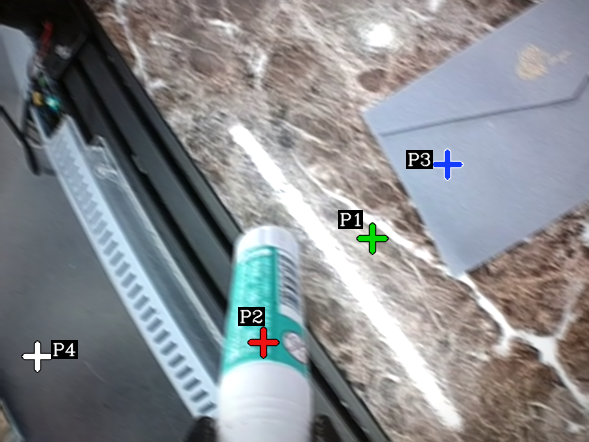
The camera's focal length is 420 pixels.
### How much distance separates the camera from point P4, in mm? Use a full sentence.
The camera sees point P4 at a depth of 380 millimeters.

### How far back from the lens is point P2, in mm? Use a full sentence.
In camera coordinates, point P2 has a depth of 102 millimeters.

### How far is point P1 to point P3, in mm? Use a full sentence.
Point P1 and point P3 are 61 millimeters apart.

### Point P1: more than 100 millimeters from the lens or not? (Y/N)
Y

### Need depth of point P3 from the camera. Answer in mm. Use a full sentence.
The camera is separated from point P3 by 223 millimeters.

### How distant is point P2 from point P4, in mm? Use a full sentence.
The actual distance between point P4 and point P2 is close to 405 millimeters.

